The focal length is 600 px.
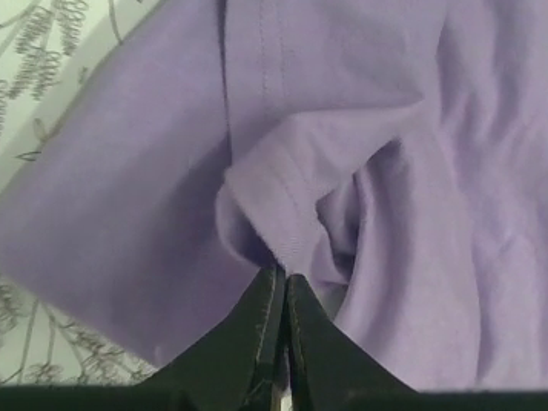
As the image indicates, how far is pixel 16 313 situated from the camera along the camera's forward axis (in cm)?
19.7

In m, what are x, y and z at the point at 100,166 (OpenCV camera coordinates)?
(-0.053, -0.012, 0.184)

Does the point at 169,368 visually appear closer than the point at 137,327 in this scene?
Yes

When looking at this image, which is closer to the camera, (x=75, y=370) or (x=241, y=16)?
(x=241, y=16)

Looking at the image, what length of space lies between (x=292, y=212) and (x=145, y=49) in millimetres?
66

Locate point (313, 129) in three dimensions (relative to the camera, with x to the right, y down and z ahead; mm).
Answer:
(12, -23, 184)

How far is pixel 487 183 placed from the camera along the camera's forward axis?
0.24m

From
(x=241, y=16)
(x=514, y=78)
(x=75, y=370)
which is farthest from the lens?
(x=514, y=78)

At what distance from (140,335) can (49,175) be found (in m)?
0.06

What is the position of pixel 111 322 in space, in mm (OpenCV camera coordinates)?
(-54, 39, 199)

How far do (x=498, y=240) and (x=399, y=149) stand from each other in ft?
0.25

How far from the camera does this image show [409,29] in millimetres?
197

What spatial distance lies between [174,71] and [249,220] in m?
0.05

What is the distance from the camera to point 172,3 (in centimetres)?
18.3

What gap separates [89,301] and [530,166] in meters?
0.18

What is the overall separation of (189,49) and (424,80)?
7.8 centimetres

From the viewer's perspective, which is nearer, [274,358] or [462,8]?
[274,358]

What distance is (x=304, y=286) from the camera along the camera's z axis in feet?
0.42

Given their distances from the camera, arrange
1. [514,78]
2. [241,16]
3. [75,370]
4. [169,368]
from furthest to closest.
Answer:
[514,78] > [75,370] > [241,16] > [169,368]

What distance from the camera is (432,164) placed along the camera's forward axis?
0.696 ft

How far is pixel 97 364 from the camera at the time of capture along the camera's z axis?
213 mm

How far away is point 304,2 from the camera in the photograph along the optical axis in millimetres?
188

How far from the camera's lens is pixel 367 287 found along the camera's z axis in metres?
0.21
